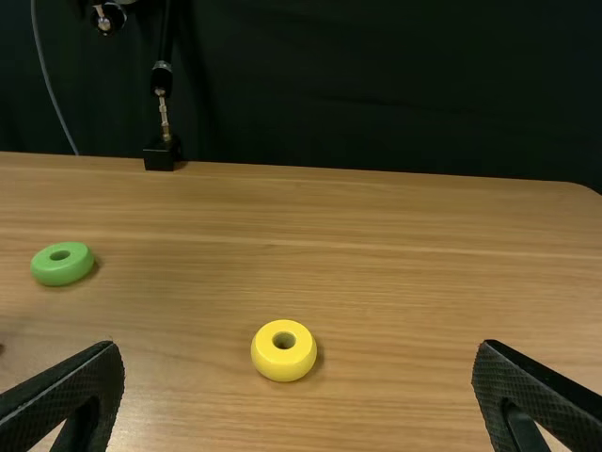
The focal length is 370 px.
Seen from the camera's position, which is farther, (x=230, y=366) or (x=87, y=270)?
(x=87, y=270)

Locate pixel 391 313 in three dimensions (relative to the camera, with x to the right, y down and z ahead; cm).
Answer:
(8.7, 7.7, 33.0)

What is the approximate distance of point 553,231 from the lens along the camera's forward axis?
1.541 feet

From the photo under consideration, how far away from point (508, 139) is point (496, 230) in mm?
291

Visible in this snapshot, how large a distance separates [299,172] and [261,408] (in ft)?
1.345

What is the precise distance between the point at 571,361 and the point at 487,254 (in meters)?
0.148

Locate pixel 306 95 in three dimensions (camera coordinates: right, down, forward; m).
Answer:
(0.020, -0.238, 0.657)

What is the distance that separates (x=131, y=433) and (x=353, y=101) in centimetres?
59.4

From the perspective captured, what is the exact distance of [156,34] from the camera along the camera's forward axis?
605mm

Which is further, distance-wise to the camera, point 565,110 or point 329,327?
point 565,110

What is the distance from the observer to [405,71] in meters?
0.623

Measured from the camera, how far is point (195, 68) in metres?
0.649

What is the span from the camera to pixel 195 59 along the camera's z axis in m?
0.642

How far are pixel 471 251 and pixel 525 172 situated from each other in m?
0.385

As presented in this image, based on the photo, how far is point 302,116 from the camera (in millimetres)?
675

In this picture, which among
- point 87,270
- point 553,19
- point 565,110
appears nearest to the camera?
point 87,270

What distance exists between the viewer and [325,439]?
231 millimetres

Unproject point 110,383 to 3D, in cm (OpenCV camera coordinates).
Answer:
(-4.6, 3.9, 9.0)

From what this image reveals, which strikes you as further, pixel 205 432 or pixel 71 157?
pixel 71 157

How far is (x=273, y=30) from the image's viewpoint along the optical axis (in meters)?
0.610

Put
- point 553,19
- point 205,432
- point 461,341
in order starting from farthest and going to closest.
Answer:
point 553,19 → point 461,341 → point 205,432

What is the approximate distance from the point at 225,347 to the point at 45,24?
2.136 ft

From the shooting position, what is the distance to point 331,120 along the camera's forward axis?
26.54 inches
